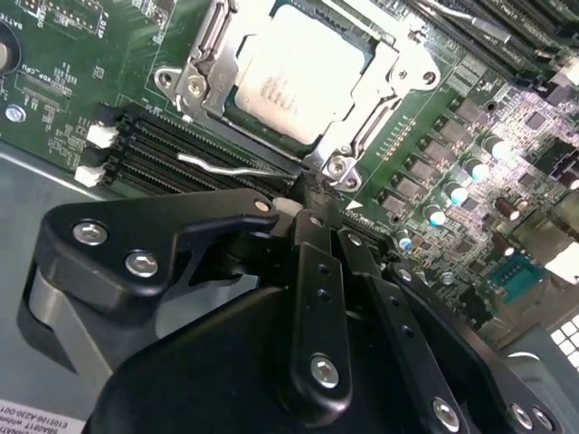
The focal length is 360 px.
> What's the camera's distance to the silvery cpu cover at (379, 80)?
The depth of the silvery cpu cover at (379, 80) is 143 mm.
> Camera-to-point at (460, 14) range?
The depth of the point at (460, 14) is 135 mm.
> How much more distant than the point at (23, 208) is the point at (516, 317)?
Relative to the camera, the point at (516, 317) is deeper than the point at (23, 208) by 47 mm.
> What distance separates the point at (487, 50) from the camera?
The depth of the point at (487, 50) is 141 mm.
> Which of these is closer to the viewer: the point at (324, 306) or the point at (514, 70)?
The nearer to the camera, of the point at (324, 306) and the point at (514, 70), is the point at (324, 306).
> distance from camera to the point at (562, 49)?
From the viewpoint of this photo, the point at (562, 49) is 134 mm away.
